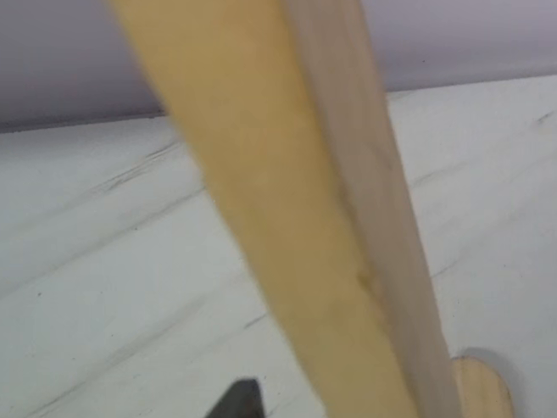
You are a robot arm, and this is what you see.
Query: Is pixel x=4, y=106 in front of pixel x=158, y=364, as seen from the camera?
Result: No
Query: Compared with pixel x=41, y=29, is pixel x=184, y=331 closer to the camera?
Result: Yes
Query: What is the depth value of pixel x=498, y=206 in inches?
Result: 14.4 inches
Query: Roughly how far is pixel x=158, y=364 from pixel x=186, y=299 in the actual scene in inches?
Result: 1.5 inches
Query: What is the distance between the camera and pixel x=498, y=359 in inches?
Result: 12.2 inches
